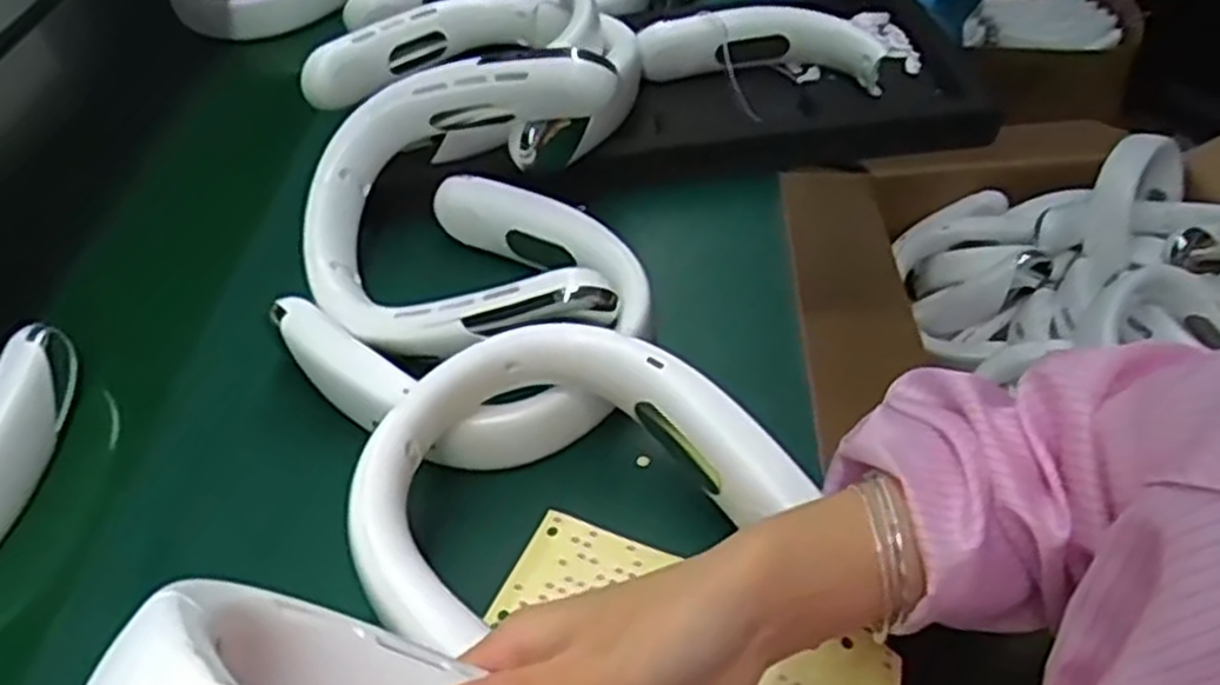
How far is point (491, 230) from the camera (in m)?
0.508
